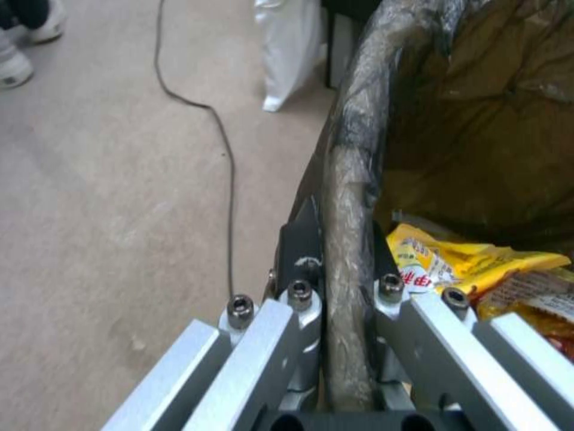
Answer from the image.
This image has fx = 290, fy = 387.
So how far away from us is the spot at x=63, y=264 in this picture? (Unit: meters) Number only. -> 0.590
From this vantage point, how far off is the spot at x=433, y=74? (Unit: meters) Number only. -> 0.163
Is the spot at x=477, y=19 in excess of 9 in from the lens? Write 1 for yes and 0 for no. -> 0
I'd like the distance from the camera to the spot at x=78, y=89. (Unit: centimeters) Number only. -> 91.9
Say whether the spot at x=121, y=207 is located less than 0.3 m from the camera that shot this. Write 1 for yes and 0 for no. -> 0
